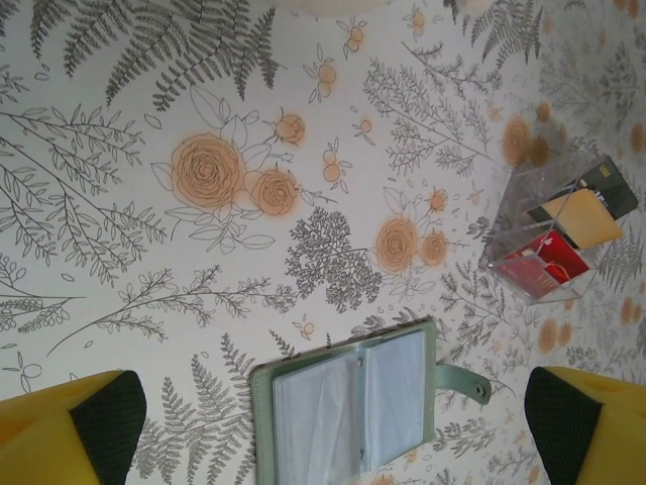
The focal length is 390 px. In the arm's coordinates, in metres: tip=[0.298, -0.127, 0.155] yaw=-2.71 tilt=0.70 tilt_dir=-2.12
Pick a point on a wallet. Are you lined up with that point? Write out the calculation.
Wallet: pixel (339, 409)
Where the gripper would land, going straight down: (180, 291)
Error right in the image: about 0.098 m
Error up in the image: about -0.093 m
Image right, in the arm's axes = (cos(yaw), sin(yaw)) = (cos(-2.71), sin(-2.71)) = (-0.908, -0.418)
Image up, in the arm's axes = (-sin(yaw), cos(yaw)) = (0.418, -0.908)
Move = error right * image right + error up * image up = 0.098 * (-0.908, -0.418) + (-0.093) * (0.418, -0.908) = (-0.128, 0.043) m
New position = tip + move = (0.298, -0.127) + (-0.128, 0.043) = (0.170, -0.084) m
Distance to move = sqrt((-0.128)^2 + 0.043^2) = 0.135 m
Lined up (within 0.02 m)? 0.135 >= 0.02, so no
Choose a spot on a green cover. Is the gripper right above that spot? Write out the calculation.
Green cover: pixel (442, 376)
Where the gripper would land, going straight down: (180, 291)
Error right in the image: about 0.208 m
Error up in the image: about -0.099 m
Image right, in the arm's axes = (cos(yaw), sin(yaw)) = (cos(-2.71), sin(-2.71)) = (-0.908, -0.418)
Image up, in the arm's axes = (-sin(yaw), cos(yaw)) = (0.418, -0.908)
Move = error right * image right + error up * image up = 0.208 * (-0.908, -0.418) + (-0.099) * (0.418, -0.908) = (-0.230, 0.003) m
New position = tip + move = (0.298, -0.127) + (-0.230, 0.003) = (0.068, -0.124) m
Distance to move = sqrt((-0.230)^2 + 0.003^2) = 0.230 m
Lined up (within 0.02 m)? 0.230 >= 0.02, so no
